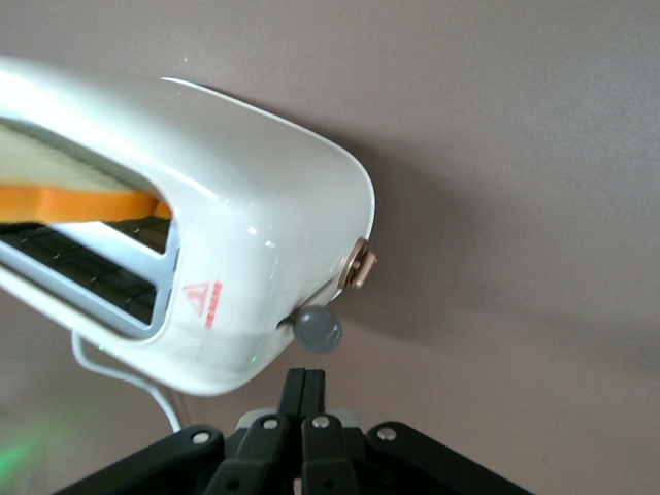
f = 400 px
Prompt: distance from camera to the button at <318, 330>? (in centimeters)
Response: 18.2

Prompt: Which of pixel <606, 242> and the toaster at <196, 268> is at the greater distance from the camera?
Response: pixel <606, 242>

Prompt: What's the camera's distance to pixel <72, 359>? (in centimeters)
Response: 48.0

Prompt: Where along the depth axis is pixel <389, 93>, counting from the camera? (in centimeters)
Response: 28.3

